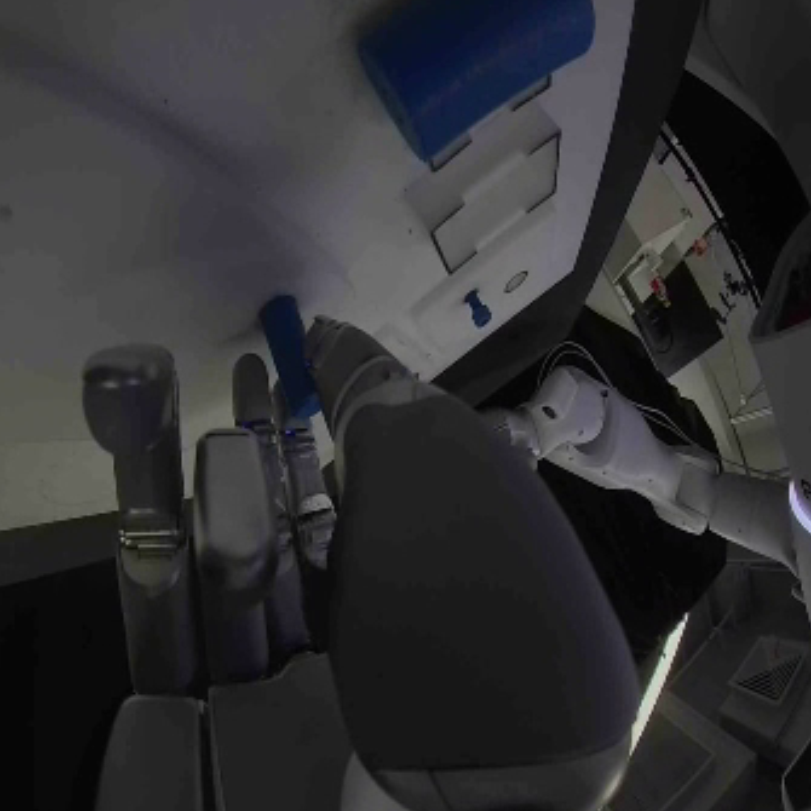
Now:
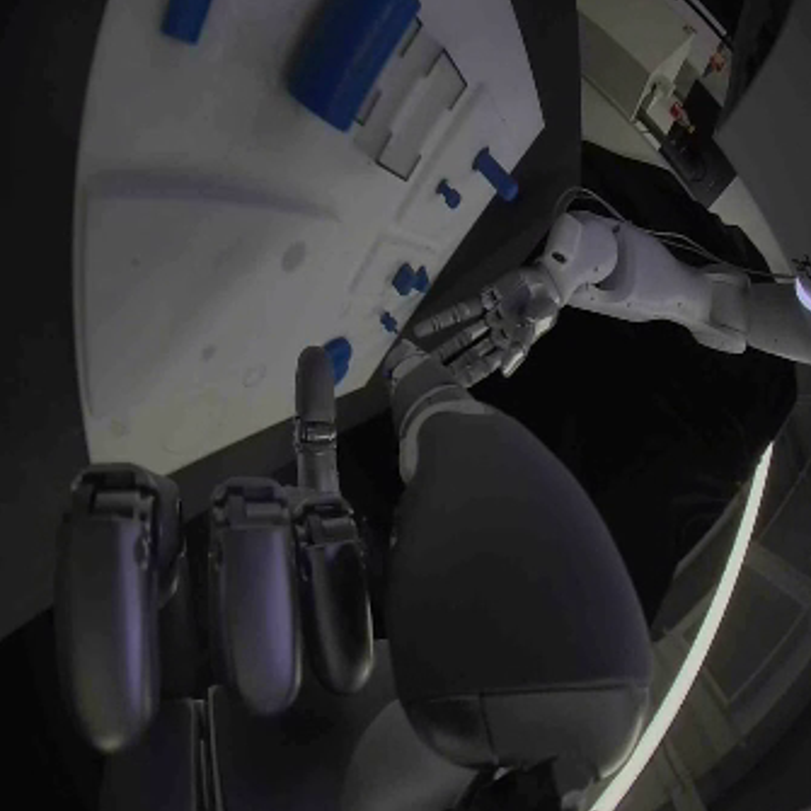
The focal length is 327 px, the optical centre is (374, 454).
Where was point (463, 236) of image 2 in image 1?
[459, 357]
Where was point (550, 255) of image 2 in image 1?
[541, 407]
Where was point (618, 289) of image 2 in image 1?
[597, 454]
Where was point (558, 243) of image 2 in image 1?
[551, 397]
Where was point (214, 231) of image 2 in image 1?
[166, 217]
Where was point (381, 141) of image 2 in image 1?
[445, 209]
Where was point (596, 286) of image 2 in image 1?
[577, 448]
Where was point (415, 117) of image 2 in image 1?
[492, 199]
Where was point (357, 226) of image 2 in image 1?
[366, 305]
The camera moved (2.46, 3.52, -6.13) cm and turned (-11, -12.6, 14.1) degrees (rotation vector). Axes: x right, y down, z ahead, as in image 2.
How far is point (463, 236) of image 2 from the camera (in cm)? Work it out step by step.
Same point in image 1: (459, 357)
Lens distortion: too large to triangulate
Depth by eye ≈ 34.9 cm
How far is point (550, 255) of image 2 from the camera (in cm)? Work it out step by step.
Same point in image 1: (541, 407)
Lens distortion: too large to triangulate
Depth by eye ≈ 33.3 cm
